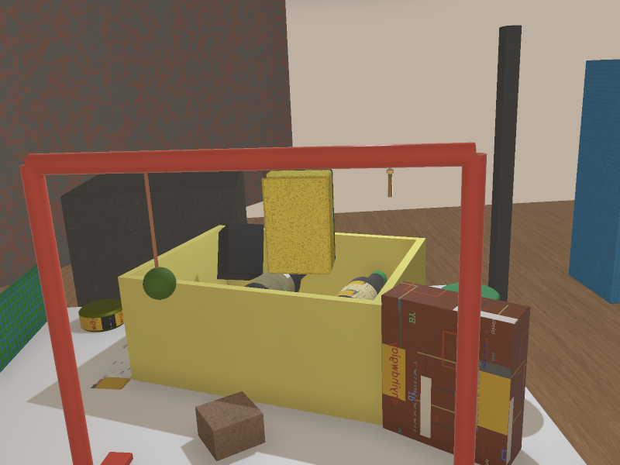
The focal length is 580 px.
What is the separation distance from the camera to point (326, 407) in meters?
0.791

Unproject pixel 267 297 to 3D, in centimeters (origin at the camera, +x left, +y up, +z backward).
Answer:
(5.6, -8.6, -77.8)

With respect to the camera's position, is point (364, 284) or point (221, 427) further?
point (364, 284)

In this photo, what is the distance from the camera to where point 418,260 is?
93.4 centimetres

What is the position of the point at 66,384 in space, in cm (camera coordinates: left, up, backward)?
(24.8, -15.4, -59.3)

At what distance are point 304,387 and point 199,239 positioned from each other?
14.61 inches

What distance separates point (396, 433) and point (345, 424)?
6.9 cm

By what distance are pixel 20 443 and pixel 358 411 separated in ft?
1.457

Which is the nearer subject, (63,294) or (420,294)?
(63,294)

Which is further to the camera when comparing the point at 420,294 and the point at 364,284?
the point at 364,284

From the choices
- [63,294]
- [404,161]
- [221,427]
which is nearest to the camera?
[404,161]

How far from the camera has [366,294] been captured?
0.860 m

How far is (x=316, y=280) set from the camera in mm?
1072

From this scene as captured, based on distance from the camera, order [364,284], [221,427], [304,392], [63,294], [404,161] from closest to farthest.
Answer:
[404,161] < [63,294] < [221,427] < [304,392] < [364,284]

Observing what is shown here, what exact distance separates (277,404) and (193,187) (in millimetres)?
1322

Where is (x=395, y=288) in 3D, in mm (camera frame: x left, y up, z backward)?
(-107, -70, -726)

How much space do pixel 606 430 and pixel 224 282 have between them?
1791 millimetres

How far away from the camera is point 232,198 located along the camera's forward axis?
200.9cm

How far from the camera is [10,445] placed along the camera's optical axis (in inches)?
29.88

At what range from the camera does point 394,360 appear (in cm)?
72.1

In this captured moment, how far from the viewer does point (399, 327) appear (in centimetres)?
70.5

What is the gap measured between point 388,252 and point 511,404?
0.400 metres

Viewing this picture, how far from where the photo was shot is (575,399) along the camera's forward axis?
240.9 centimetres
